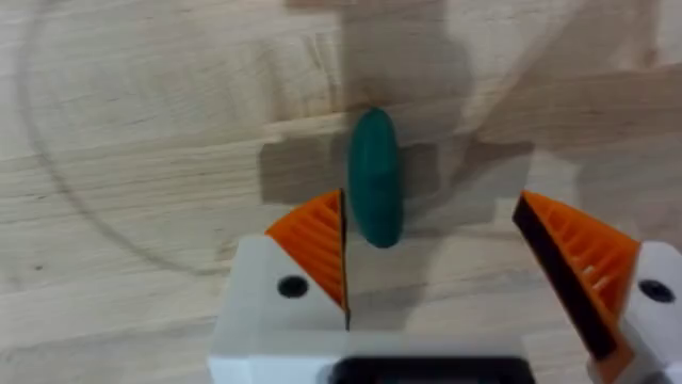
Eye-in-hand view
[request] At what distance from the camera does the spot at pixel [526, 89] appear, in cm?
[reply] 23.7
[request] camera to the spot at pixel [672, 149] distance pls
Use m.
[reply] 0.261
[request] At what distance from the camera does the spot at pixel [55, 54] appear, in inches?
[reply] 8.2
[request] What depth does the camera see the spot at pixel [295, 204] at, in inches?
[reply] 9.9
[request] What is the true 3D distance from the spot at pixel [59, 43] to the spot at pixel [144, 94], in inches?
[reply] 1.9
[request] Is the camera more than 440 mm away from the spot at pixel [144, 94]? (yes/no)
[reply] No.
